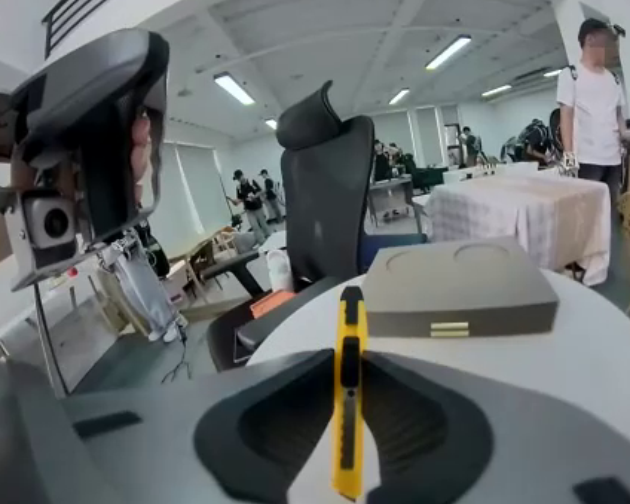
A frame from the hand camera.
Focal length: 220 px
Camera-to-yellow utility knife @ (351,402) range (centimeters)? Digits only. 10.0
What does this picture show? A gripper holds a yellow utility knife near a white table with a grey box on it, in a large room with people in the background.
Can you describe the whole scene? A wide-angle view shows a large white room with strip lights on the ceiling and several people standing or working in it. A black office chair with a headrest stands beside a round white table that has a flat grey box on it. Further back there is a table covered with a checked cloth, and a gripper holds a yellow utility knife in the foreground.
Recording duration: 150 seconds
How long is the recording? The recording is 150 seconds long.
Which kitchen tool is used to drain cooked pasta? A colander
What is the depth value of pixel (431,45) (centimeters)? Digits only. 236.1
